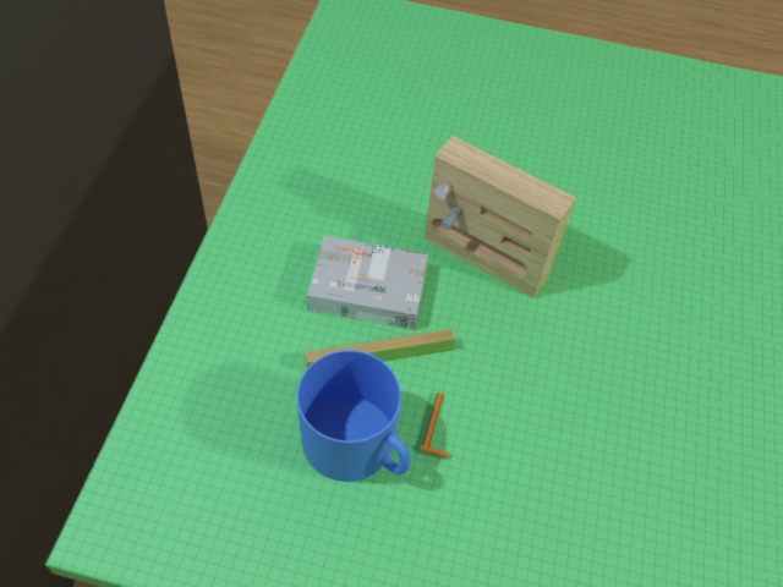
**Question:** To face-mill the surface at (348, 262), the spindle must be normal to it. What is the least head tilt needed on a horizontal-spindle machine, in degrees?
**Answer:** 90

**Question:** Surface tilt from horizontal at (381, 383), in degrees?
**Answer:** 89

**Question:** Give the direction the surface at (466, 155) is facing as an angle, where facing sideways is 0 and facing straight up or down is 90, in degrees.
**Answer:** 90

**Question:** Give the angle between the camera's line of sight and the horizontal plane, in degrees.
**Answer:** 55

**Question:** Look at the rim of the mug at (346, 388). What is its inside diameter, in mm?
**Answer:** 91

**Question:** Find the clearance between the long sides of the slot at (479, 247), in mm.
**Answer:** 27

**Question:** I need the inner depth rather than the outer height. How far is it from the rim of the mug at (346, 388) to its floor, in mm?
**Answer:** 88

